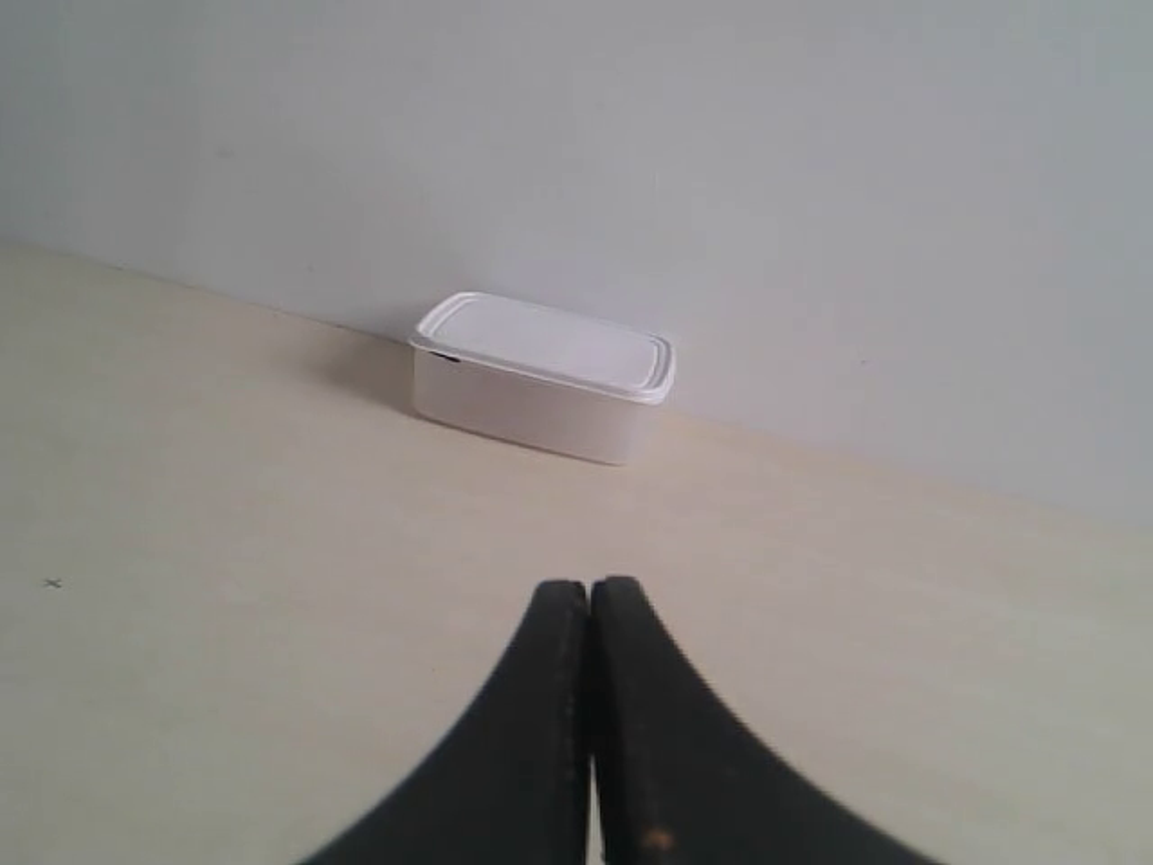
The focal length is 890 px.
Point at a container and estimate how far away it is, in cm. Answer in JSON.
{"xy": [537, 377], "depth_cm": 60.7}
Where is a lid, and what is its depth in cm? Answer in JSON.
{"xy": [494, 332], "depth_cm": 65.2}
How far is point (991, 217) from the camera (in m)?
0.620
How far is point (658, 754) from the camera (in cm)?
7.6
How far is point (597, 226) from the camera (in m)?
0.686
